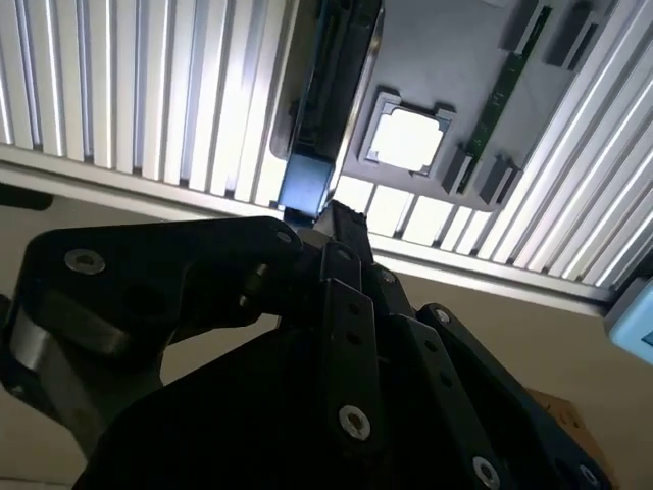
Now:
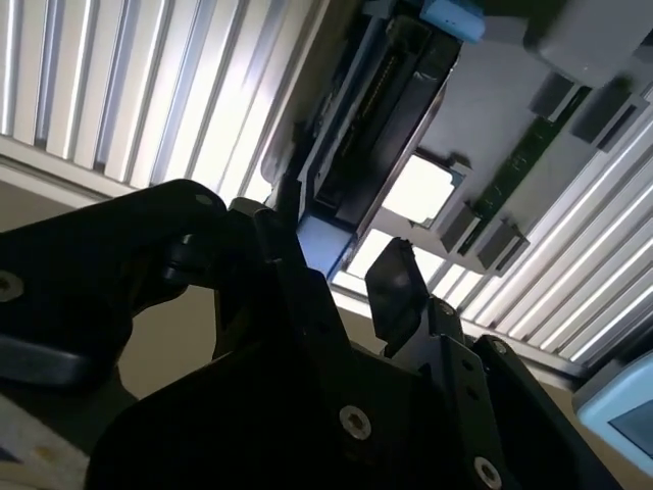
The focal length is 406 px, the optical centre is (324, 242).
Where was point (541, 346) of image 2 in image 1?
[562, 275]
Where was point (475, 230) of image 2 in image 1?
[469, 168]
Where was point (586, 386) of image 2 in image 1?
[614, 309]
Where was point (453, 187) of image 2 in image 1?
[442, 132]
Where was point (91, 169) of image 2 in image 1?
[131, 174]
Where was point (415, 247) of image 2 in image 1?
[420, 196]
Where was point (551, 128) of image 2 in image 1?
[520, 60]
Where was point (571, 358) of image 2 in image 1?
[596, 283]
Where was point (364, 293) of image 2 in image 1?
[383, 247]
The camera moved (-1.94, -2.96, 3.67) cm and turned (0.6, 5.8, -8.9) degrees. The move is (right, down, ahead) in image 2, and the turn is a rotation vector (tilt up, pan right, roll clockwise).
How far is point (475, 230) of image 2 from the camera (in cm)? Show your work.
Match in image 1: (469, 168)
Lens distortion: small
Without the rotation = (469, 168) rotated by (-0.6, -5.8, 8.9) degrees = (433, 194)
Disparity in x = 433 − 475 = -42 px
Pixels from centre = 433 − 324 = 109 px
Depth = (focal length × move right − pixels from centre × move ahead) / disparity = (406 × (-1.94) − 109 × 3.67) / (-42) = (-787.64 − 400.03) / (-42) = -1187.67 / (-42) = 28.3 cm
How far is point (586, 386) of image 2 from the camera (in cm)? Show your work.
Match in image 1: (614, 309)
Lens distortion: small
Without the rotation = (614, 309) rotated by (-0.6, -5.8, 8.9) degrees = (544, 348)
Disparity in x = 544 − 586 = -42 px
Pixels from centre = 544 − 324 = 220 px
Depth = (focal length × move right − pixels from centre × move ahead) / disparity = (406 × (-1.94) − 220 × 3.67) / (-42) = (-787.64 − 807.4) / (-42) = -1595.04 / (-42) = 38.0 cm
